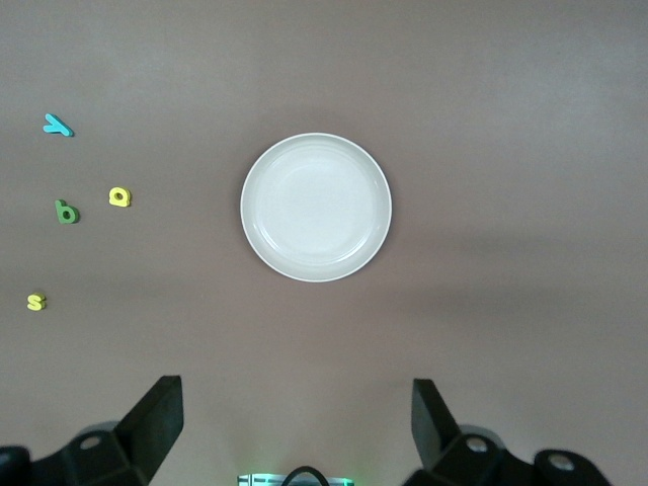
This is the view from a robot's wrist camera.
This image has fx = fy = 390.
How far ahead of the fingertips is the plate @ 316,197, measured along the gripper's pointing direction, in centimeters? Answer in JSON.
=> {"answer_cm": 37.8}
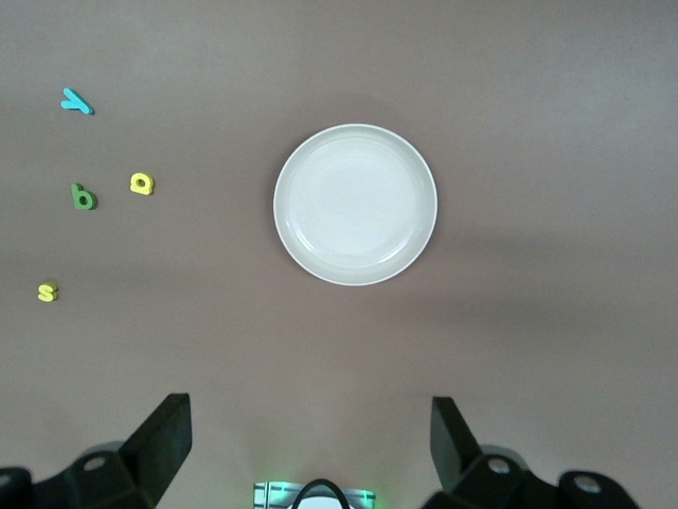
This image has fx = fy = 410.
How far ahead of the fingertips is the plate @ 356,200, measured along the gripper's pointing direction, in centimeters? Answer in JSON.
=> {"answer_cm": 36.2}
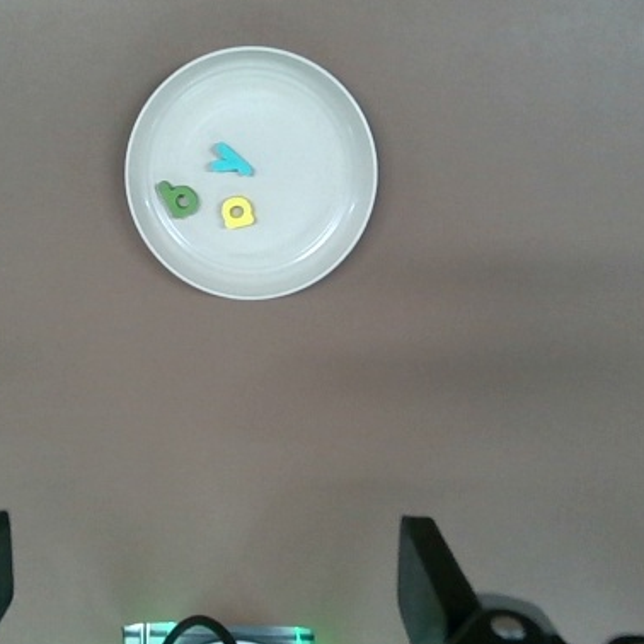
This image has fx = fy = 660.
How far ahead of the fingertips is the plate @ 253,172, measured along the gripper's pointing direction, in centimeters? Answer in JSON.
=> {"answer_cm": 38.8}
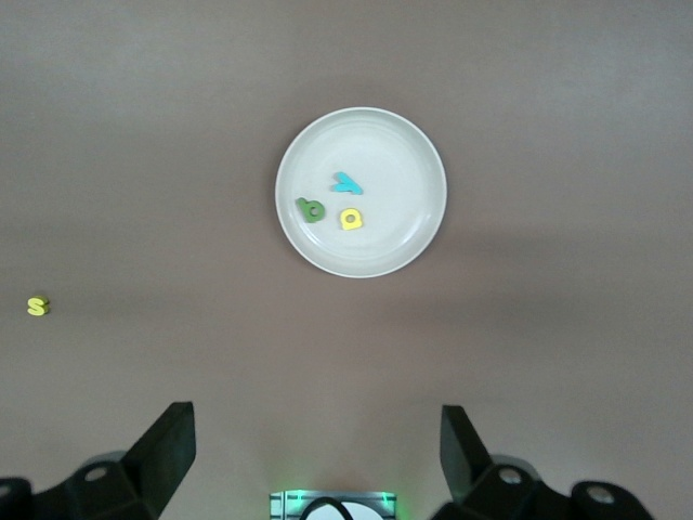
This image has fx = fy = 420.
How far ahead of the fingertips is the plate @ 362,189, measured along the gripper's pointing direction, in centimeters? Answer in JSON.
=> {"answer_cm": 35.4}
